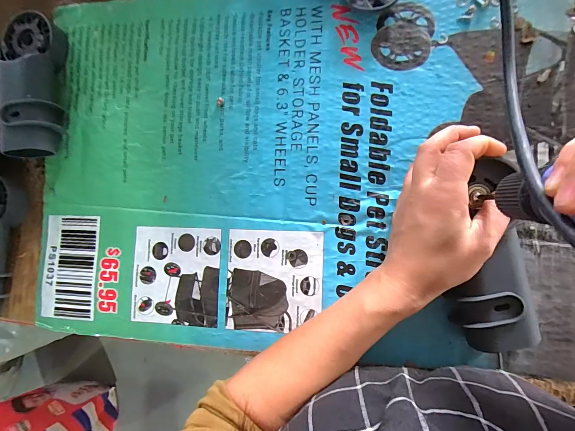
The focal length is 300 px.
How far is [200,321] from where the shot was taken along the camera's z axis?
1.015 feet

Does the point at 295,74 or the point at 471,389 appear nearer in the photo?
the point at 471,389

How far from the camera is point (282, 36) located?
316mm

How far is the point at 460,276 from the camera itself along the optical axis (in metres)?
0.224

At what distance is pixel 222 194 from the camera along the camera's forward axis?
320 millimetres

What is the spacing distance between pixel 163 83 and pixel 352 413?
0.361 meters

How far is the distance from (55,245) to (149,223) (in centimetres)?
11.9

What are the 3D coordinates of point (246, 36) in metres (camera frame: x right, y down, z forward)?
(-0.044, -0.192, 0.322)

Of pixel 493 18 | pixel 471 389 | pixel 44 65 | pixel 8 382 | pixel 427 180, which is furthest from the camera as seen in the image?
pixel 8 382

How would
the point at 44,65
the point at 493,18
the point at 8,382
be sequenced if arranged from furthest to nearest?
the point at 8,382 > the point at 44,65 > the point at 493,18

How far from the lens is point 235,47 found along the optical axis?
1.058 feet

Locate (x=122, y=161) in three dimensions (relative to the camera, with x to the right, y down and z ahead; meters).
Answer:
(-0.189, -0.061, 0.333)

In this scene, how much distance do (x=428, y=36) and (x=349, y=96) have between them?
94mm

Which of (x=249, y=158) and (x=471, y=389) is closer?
(x=471, y=389)

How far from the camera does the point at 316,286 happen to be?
0.298m

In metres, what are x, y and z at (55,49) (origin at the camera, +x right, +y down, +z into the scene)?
(-0.266, -0.191, 0.337)

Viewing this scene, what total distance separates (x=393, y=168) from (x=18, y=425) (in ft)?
3.875

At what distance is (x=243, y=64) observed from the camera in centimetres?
31.9

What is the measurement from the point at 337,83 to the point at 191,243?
226 mm

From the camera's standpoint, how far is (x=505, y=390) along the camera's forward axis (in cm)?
19.6

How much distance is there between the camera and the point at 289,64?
31.2 cm

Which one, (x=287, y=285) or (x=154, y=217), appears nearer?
(x=287, y=285)

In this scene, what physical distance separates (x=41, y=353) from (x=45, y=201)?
1.105 m
